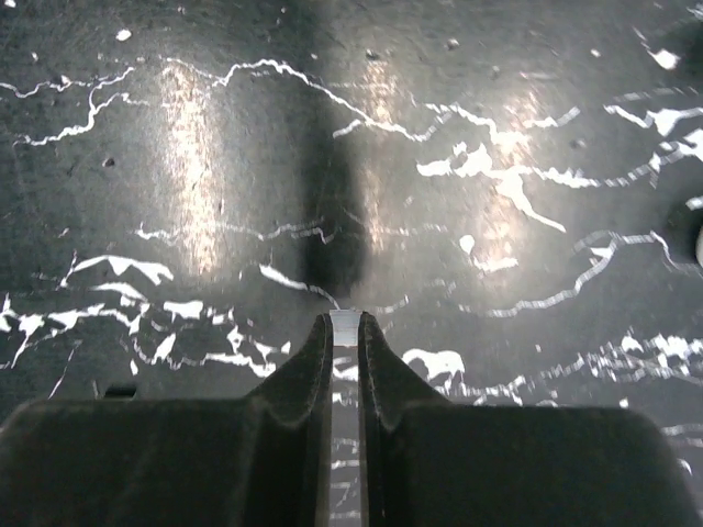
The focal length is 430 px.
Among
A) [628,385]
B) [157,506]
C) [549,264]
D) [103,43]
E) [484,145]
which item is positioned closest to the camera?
[157,506]

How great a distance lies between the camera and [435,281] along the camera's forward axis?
6.75 inches

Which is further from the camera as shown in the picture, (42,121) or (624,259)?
(624,259)

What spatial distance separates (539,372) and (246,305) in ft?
0.44

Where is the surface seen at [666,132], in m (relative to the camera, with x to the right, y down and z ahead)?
(0.115, -0.050, 0.156)

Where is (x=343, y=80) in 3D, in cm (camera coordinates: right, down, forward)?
(-0.3, -6.0, 13.8)

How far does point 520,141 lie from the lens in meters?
0.15

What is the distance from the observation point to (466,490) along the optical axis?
30 millimetres

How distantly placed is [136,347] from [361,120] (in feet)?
0.40

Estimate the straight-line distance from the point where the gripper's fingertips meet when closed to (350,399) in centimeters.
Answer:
5.7

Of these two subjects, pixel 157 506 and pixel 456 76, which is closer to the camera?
pixel 157 506

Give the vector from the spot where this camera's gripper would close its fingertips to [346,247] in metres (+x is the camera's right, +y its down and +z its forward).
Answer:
(-0.001, -0.027, 0.013)

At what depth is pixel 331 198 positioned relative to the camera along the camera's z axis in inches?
6.05

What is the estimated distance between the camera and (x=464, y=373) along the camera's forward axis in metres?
0.19

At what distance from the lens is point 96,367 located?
0.17 m

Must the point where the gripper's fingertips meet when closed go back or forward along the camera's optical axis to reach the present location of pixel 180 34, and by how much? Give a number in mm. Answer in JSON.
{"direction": "back", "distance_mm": 21}

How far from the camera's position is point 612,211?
0.17 m

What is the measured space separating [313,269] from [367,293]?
24 mm

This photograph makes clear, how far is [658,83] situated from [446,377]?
0.451ft

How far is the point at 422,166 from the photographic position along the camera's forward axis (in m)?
0.15

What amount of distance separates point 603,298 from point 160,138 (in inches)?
7.25

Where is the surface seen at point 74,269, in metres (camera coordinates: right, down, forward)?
(-0.101, 0.001, 0.155)

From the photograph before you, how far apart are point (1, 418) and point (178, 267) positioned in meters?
0.10

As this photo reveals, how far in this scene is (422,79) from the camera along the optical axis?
0.14m

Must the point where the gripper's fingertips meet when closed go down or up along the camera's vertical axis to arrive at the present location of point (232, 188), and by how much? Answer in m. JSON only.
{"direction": "up", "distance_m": 0.047}

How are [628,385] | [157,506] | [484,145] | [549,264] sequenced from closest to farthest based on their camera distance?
[157,506]
[484,145]
[549,264]
[628,385]
